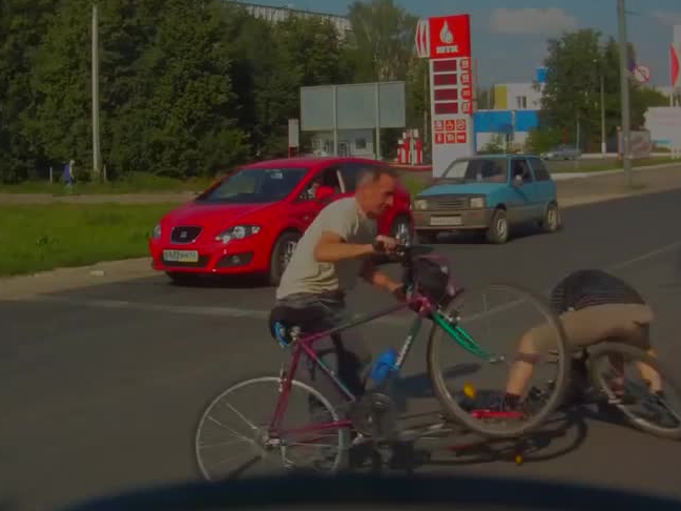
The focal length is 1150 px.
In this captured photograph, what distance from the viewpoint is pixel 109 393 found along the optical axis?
27.8 feet

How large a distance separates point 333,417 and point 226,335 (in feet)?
18.2

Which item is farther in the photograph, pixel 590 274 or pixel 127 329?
pixel 127 329

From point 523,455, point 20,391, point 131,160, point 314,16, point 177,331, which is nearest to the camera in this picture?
point 523,455

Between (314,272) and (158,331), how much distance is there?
18.2ft

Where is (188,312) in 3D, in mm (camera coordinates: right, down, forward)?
(-1726, 650, 13056)

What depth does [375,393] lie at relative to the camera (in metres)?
5.81

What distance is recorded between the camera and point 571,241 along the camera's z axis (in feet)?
69.9

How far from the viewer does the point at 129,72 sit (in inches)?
2373

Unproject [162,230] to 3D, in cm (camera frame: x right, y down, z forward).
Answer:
(-246, -34, 1583)

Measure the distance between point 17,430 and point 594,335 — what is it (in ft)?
12.0

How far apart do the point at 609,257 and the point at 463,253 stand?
277cm

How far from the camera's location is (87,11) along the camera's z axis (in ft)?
196

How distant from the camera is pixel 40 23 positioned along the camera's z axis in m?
65.0

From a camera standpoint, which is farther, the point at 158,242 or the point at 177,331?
the point at 158,242

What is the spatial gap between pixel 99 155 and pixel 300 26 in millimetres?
20324

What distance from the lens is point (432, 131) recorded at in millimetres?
39972

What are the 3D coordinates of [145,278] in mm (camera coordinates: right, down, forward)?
(-2896, 334, 17037)

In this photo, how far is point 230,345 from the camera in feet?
34.9

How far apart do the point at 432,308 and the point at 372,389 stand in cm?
56

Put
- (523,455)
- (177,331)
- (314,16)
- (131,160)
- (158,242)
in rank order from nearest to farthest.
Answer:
1. (523,455)
2. (177,331)
3. (158,242)
4. (131,160)
5. (314,16)

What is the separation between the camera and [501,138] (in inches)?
2679

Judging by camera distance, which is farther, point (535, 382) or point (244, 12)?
point (244, 12)
